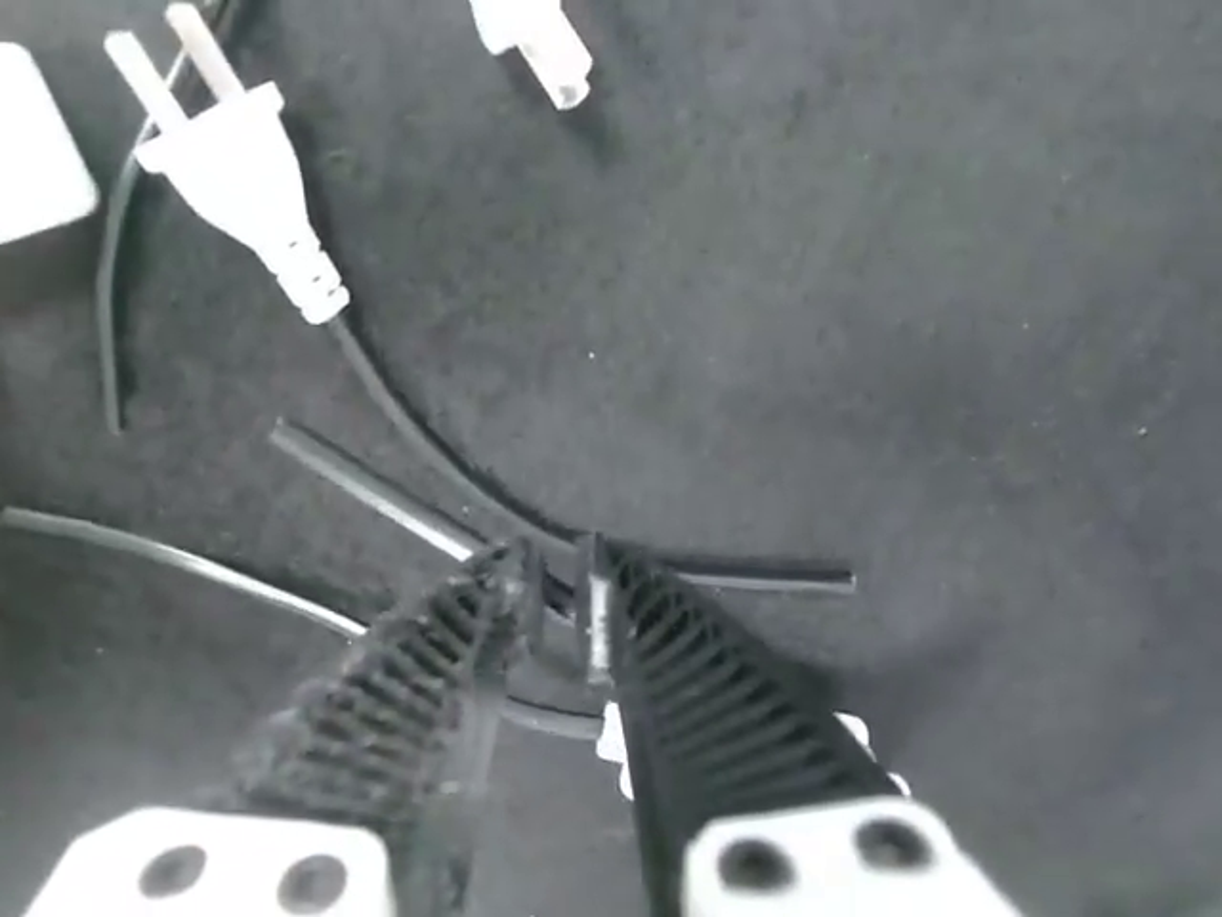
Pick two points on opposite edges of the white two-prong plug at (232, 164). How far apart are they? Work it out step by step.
Actual span ≈ 2.1 cm
Edge pixels: (191, 207), (279, 117)
Apparent span = √((279 - 191)² + (207 - 117)²) = 126 px
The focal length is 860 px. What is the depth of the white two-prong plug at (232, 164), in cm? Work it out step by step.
Depth = focal length × actual span / apparent span = 860 × 2.1 / 126 = 14.3 cm
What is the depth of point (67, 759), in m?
0.208
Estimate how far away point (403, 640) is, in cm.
10.5
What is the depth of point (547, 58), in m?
0.145
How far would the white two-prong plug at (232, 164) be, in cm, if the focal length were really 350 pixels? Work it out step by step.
Depth = focal length × actual span / apparent span = 350 × 2.1 / 126 = 5.8 cm
